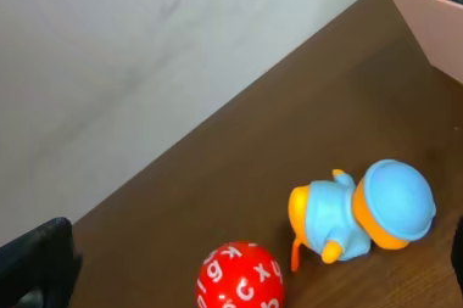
**Would a robot that believes the red ball is further right than the blue-orange duck toy in this view be mistaken?**
yes

**Which direction, right or left, should a viewer glance to move from the red ball over to the blue-orange duck toy in this picture?**
right

**Which is safer from a crop that removes the bottom part of the photo, the blue-orange duck toy or the red ball?**
the blue-orange duck toy

**With a dark bar growing down from the image's top, would the red ball stay uncovered longer than the blue-orange duck toy?**
yes

